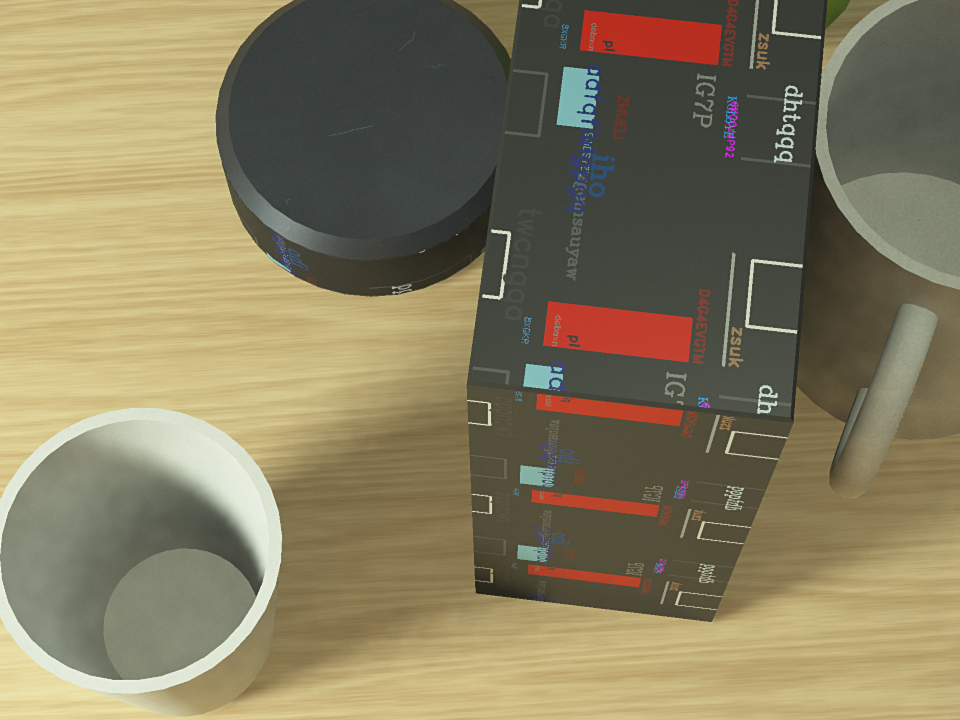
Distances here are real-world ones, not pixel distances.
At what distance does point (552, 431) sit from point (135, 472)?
0.137 metres

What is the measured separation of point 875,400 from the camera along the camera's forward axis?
49.7cm

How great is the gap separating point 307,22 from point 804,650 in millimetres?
218

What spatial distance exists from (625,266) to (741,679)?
7.07 inches

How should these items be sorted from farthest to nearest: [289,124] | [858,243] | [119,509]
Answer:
1. [289,124]
2. [119,509]
3. [858,243]

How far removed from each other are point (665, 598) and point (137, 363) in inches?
6.36

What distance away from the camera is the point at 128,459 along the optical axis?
0.520m

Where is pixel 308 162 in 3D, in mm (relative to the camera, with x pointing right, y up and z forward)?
(-46, 53, 577)

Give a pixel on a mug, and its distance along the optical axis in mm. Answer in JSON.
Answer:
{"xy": [913, 210], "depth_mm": 604}

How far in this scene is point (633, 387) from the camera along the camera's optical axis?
1.352ft

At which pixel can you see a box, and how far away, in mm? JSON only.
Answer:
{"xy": [641, 296], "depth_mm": 418}

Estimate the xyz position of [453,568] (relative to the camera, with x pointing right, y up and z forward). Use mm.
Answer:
(-7, -56, 574)

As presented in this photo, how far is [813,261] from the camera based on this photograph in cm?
52.7

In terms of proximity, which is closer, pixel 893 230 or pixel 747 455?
pixel 747 455

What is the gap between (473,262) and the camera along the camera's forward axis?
604 millimetres

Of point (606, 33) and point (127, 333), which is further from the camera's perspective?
point (127, 333)

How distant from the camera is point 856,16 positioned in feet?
2.067

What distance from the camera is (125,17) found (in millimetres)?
632

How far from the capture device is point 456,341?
596 millimetres
